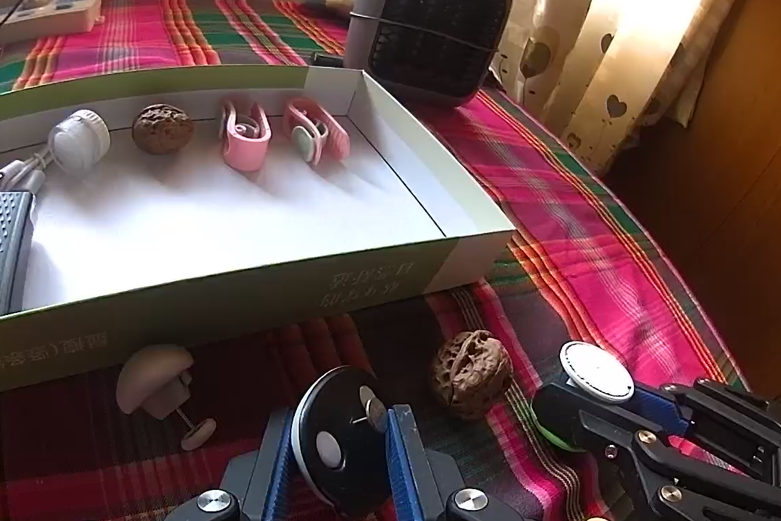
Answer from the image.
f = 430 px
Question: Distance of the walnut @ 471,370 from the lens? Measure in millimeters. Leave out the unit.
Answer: 134

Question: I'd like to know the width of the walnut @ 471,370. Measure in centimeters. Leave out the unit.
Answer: 2.8

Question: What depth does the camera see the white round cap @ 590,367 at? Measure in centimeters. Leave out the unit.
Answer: 13.8

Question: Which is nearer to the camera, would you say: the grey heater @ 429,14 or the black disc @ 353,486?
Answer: black disc

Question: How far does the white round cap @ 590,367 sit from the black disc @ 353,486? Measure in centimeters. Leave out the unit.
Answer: 9.8

